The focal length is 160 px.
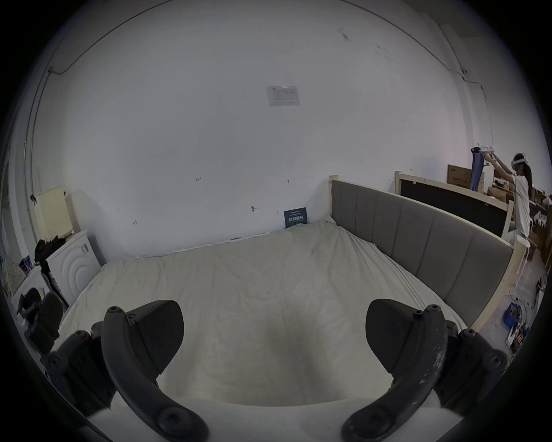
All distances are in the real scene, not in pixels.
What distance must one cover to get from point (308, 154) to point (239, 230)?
0.751 metres

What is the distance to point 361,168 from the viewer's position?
1224mm

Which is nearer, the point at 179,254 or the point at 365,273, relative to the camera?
the point at 365,273

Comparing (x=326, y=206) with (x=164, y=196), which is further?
(x=326, y=206)

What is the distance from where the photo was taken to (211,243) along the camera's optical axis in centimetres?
110.8

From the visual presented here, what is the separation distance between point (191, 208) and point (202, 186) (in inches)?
7.24

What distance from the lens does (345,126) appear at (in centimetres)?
108.5

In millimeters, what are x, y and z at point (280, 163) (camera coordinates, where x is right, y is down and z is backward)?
(27, -405, -1091)

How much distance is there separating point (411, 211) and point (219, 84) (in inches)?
51.67

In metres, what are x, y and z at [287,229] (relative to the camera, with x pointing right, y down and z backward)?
(0.078, 0.057, -1.173)

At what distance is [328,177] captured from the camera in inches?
47.01

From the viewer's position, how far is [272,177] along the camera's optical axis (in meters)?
1.114

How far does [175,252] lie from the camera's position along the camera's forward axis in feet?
3.340

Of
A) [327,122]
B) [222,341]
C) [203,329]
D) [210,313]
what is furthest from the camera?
[327,122]

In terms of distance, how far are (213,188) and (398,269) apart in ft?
3.753

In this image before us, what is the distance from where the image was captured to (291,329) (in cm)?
43.9

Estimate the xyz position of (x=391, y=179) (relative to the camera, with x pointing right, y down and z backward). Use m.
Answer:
(1.139, -0.416, -1.321)

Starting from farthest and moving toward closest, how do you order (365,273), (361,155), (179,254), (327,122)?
1. (361,155)
2. (327,122)
3. (179,254)
4. (365,273)

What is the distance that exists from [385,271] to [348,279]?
166mm

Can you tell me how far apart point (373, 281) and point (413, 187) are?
126.5 centimetres

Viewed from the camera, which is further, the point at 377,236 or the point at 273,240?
the point at 273,240

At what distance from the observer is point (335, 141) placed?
43.78 inches

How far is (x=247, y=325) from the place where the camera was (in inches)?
18.44
